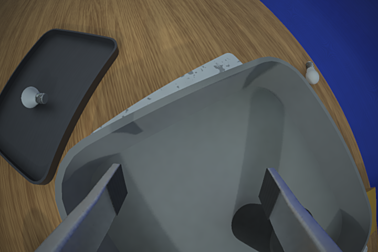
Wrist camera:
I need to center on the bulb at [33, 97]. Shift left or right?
left
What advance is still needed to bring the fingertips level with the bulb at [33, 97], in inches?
2.2
